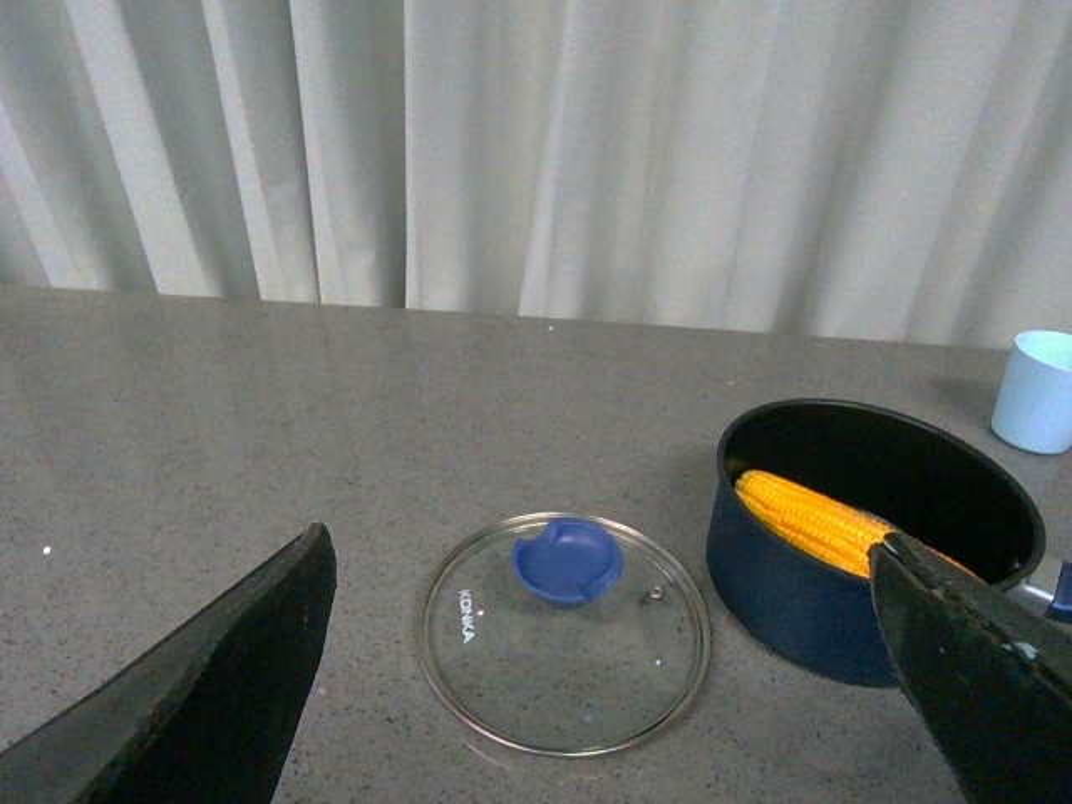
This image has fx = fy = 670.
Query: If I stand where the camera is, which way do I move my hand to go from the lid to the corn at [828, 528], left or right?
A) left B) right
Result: B) right
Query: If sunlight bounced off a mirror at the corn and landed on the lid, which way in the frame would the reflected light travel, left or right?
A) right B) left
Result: B) left
